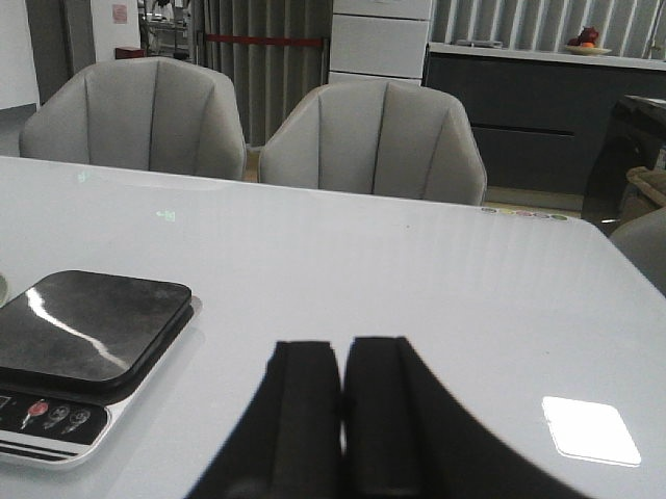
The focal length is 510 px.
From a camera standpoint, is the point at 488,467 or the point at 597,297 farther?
the point at 597,297

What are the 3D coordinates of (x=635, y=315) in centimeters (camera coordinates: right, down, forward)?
(33.4, 8.6, 56.6)

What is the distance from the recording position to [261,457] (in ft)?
0.262

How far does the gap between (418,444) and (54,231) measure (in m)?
0.679

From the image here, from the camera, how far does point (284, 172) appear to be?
113.3 cm

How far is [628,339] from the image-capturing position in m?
0.519

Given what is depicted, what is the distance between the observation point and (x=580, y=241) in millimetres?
762

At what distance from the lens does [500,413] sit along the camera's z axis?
0.404m

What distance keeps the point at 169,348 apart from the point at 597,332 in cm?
41.8

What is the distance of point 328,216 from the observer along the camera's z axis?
78.1 centimetres

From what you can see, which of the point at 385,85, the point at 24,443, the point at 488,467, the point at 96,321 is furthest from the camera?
the point at 385,85

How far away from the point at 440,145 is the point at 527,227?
363mm

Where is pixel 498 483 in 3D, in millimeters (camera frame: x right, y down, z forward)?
(23, 33, 70)

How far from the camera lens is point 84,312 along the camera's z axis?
41.7 cm

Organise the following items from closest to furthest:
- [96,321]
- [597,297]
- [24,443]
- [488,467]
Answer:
[488,467]
[24,443]
[96,321]
[597,297]

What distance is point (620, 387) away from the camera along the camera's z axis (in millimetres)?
445

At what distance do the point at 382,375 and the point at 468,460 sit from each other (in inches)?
1.33

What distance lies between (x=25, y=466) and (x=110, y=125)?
102.5cm

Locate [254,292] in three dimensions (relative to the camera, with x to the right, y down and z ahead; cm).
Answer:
(-8.1, 5.9, 54.7)

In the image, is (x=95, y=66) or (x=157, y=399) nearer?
(x=157, y=399)

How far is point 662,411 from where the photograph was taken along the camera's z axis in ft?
1.378

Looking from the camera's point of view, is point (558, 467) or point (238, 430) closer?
point (238, 430)

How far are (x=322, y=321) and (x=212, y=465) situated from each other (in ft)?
1.403
